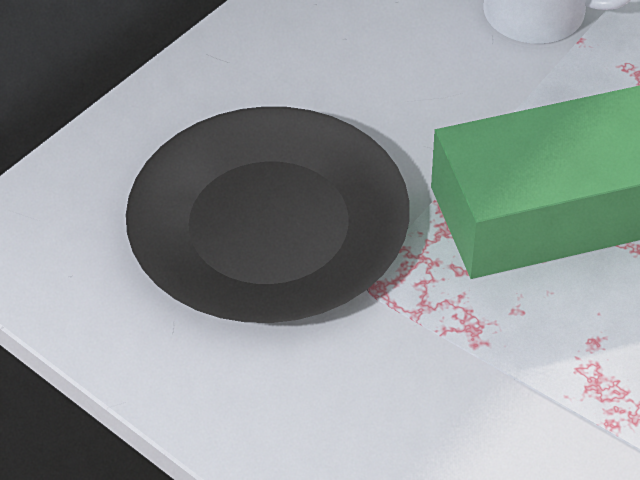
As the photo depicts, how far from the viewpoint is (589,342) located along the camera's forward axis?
96.3 cm

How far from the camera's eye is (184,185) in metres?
1.042

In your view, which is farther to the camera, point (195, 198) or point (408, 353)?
point (195, 198)

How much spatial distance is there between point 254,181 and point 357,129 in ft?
0.271

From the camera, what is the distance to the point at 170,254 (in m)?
1.000

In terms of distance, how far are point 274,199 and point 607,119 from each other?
0.765 ft

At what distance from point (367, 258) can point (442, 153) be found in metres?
0.086

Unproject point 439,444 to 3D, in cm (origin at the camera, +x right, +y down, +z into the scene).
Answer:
(7.3, 12.6, 91.9)

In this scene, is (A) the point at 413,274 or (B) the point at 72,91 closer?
(A) the point at 413,274

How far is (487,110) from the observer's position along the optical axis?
3.602 feet

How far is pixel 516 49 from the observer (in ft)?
3.734

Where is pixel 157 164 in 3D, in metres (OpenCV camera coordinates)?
(-0.114, -0.053, 1.045)

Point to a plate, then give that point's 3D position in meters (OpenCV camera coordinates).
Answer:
(267, 214), at (-0.036, -0.018, 1.030)

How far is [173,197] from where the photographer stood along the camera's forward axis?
3.393 ft

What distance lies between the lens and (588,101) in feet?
3.331

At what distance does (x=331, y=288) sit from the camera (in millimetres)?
978

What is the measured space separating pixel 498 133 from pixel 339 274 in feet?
0.466

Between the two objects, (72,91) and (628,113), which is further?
(72,91)
